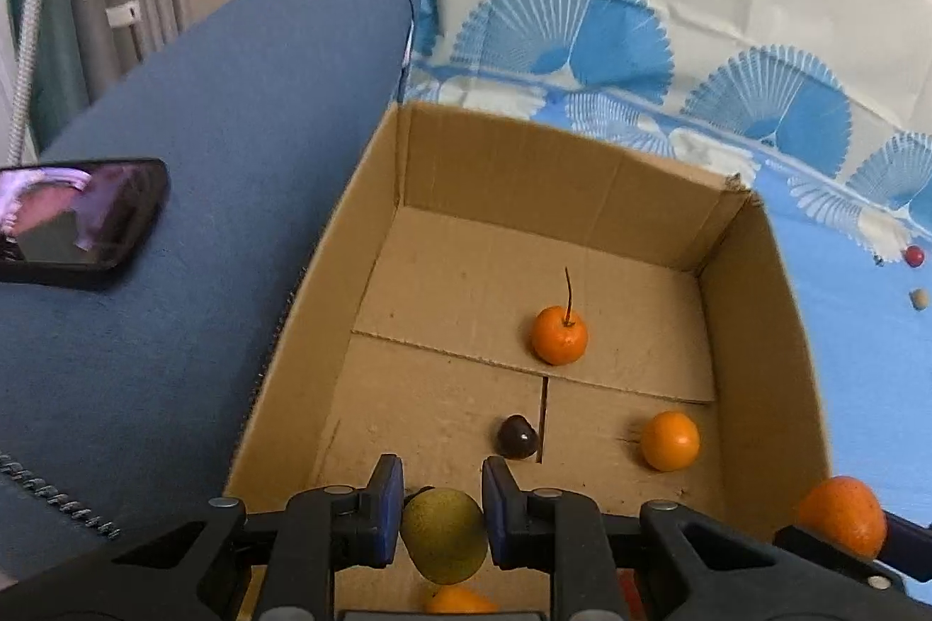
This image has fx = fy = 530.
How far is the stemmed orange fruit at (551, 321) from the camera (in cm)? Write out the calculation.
True span ≈ 3.2 cm
Edge pixels: (530, 328), (576, 314)
Apparent span = √((576 - 530)² + (328 - 314)²) = 48 px
Distance from the camera = focal length · true span / apparent span = 530 · 3.2 / 48 = 35.3 cm
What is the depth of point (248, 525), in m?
0.092
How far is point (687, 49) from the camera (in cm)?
51.8
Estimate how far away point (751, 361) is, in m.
0.317
